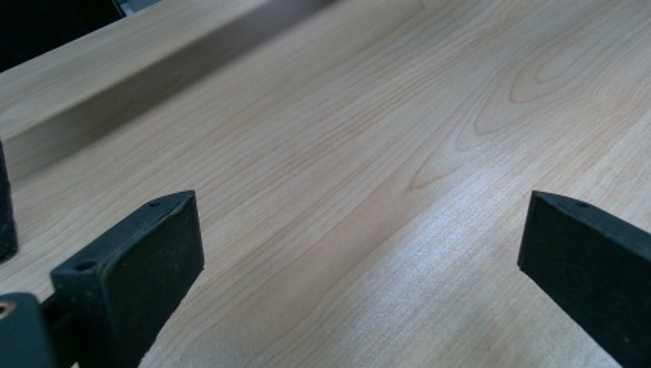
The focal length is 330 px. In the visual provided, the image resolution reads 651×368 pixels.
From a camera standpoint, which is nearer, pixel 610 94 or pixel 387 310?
pixel 387 310

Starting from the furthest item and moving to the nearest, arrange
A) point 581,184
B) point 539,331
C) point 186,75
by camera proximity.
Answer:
point 186,75 > point 581,184 > point 539,331

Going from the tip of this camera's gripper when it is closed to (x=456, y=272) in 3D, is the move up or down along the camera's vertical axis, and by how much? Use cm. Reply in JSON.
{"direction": "down", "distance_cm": 2.5}

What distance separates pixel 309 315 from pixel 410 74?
6.25 inches

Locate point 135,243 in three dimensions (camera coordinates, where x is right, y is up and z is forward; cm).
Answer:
(-3.8, -1.2, 6.7)

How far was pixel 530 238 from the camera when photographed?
85 millimetres

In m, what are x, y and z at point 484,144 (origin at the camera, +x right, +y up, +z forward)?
(0.076, 0.019, 0.159)

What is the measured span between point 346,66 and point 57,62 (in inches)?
13.25

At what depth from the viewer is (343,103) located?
0.20m

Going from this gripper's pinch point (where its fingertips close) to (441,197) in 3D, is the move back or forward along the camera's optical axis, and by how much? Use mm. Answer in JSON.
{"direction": "forward", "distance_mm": 31}

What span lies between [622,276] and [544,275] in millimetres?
20

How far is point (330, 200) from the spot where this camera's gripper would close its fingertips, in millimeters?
43

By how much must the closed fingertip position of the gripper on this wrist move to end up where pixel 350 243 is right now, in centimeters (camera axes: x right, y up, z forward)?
(0.1, -1.7, 2.5)

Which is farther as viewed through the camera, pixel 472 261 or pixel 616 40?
pixel 616 40

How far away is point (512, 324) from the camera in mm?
107

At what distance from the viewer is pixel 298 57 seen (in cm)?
25.7

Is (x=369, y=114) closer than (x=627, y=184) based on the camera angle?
No

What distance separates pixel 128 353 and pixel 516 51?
0.782 ft

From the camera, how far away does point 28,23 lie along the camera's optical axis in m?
1.34

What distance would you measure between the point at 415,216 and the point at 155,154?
165mm

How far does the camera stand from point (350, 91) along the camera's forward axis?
0.693ft

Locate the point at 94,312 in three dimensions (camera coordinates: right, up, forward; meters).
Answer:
(-0.041, -0.023, 0.059)

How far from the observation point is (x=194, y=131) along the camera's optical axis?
0.22 meters

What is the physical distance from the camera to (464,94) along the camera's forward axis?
7.34 inches

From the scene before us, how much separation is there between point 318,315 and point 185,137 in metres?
0.15

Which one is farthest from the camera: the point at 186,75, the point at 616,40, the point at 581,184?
the point at 186,75

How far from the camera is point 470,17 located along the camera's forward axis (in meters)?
0.24
